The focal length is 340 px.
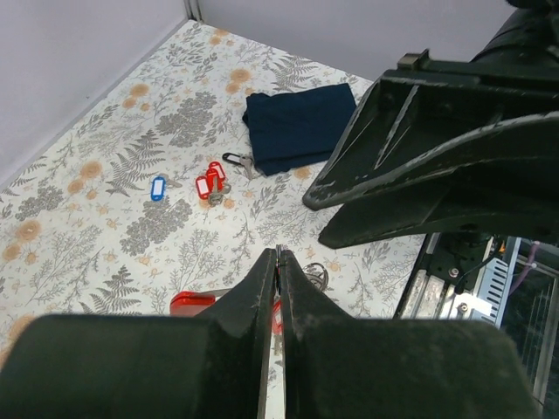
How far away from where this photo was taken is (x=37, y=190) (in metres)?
0.61

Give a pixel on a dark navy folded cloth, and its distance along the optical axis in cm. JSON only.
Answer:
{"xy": [299, 124], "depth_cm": 64.2}

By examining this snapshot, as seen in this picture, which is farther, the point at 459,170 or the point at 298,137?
the point at 298,137

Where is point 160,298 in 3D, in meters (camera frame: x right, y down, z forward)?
(-0.185, 0.128, 0.516)

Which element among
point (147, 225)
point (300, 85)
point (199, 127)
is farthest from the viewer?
point (300, 85)

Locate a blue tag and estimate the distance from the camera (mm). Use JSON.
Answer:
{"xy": [158, 188], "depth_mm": 606}

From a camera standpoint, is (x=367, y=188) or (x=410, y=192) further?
(x=410, y=192)

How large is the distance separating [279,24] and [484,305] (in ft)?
2.34

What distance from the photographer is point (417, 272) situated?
20.96 inches

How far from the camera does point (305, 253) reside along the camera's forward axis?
546 millimetres

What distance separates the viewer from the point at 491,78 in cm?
15.5

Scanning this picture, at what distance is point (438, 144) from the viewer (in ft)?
0.52

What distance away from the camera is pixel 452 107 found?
0.16 metres

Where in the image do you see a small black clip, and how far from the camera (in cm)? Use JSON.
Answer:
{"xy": [234, 160], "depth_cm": 63.3}

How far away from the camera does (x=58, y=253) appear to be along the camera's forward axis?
0.55 meters

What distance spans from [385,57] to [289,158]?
0.33 metres

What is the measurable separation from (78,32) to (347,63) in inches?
21.95

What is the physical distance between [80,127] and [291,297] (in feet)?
2.46

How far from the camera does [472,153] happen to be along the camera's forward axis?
145mm

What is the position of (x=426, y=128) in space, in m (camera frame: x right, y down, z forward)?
(0.071, -0.042, 0.166)
